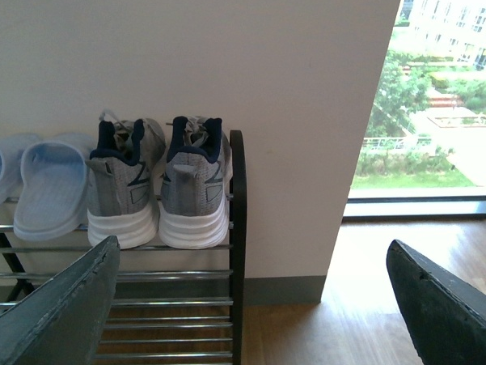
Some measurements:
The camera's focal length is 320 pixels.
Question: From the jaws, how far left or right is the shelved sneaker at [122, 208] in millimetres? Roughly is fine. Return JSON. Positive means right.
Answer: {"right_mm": -128}

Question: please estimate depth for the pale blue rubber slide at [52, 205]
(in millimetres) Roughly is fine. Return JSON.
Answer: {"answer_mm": 394}

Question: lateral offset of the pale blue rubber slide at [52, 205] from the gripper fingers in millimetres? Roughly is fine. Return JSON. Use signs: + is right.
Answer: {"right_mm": -224}

